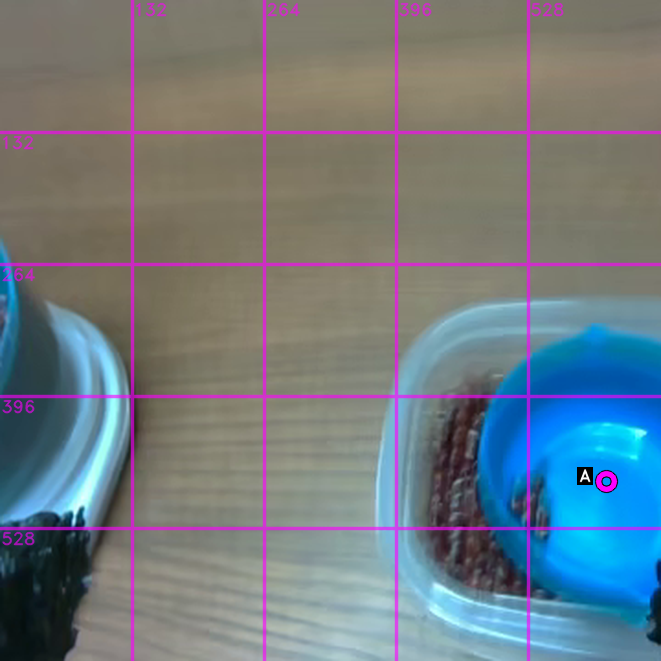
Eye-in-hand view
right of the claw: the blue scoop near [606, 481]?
yes
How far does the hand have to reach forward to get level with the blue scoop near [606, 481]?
around 0.104m
